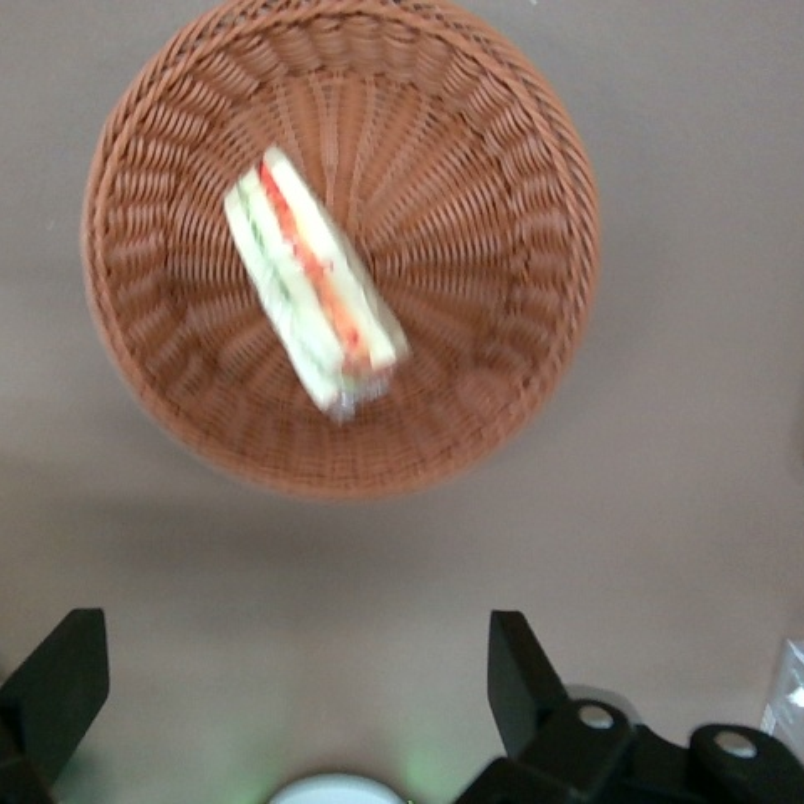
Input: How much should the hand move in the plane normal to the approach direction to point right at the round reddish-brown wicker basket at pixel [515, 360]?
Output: Right 0.117 m and up 0.042 m
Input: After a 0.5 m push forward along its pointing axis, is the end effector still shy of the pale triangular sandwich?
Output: No
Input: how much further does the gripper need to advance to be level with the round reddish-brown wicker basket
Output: 0.257 m
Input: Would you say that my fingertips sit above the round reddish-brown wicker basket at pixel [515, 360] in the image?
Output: No
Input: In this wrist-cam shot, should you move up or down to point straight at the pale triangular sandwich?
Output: Up
